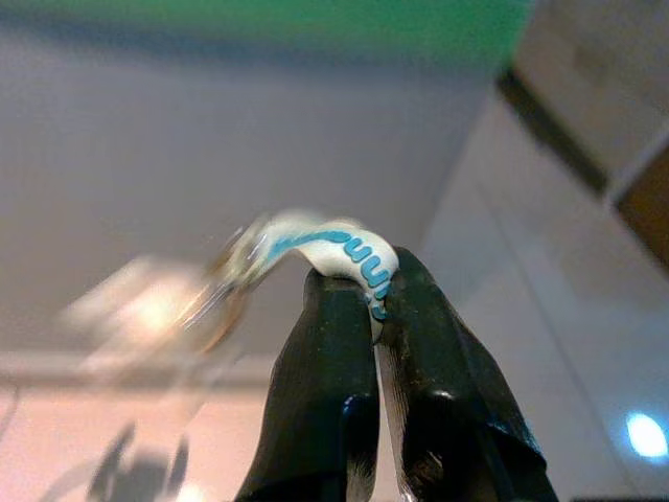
- more distant of pixel x=207, y=185 / pixel x=406, y=46: Pixel x=207, y=185.
- true distance pixel x=207, y=185 to pixel x=345, y=280: 36.4 cm.
- estimated 3D distance, pixel x=389, y=294 to pixel x=271, y=143: 33.1 cm.
- farther object (pixel x=345, y=280 | pixel x=244, y=113): Pixel x=244, y=113.
- spatial distance pixel x=244, y=113 to pixel x=406, y=46: 14.3 cm.
- camera depth of pixel x=389, y=294: 7.7 cm.
- pixel x=271, y=143 camera distance: 38.5 cm.
- pixel x=30, y=72 distance to camera: 33.0 cm.
